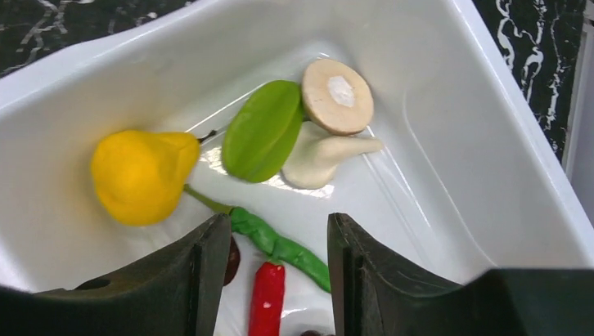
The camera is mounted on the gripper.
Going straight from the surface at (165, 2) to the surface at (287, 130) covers 16.9 centimetres.
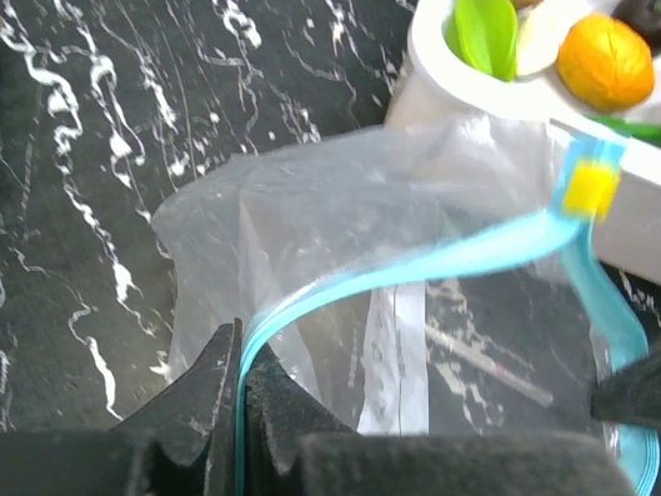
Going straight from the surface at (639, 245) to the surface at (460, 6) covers 24.2 centimetres.
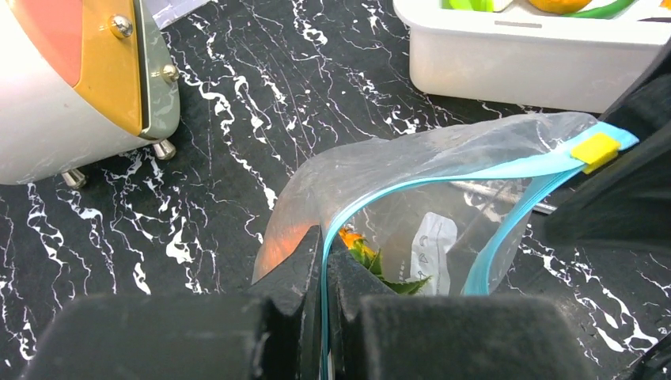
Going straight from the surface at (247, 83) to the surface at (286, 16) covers 13.0 centimetres.
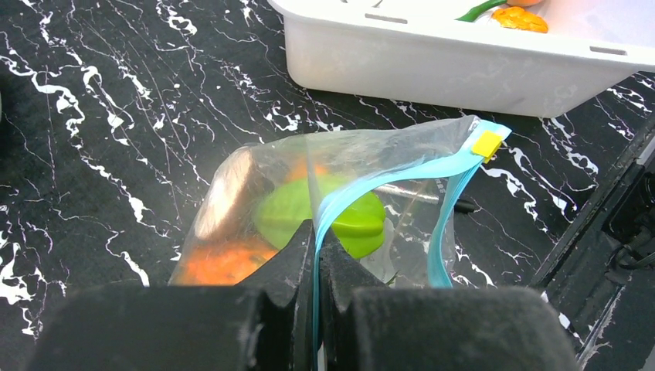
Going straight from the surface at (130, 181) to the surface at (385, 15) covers 29.8 centimetres.
